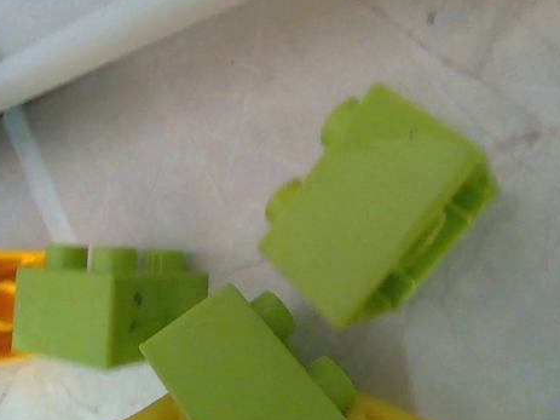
Can you tell how far the green brick @ (398, 184) is from the camera?
Answer:
6.6 centimetres
Determine the physical width of the green brick @ (398, 184).
Answer:
3.1 centimetres
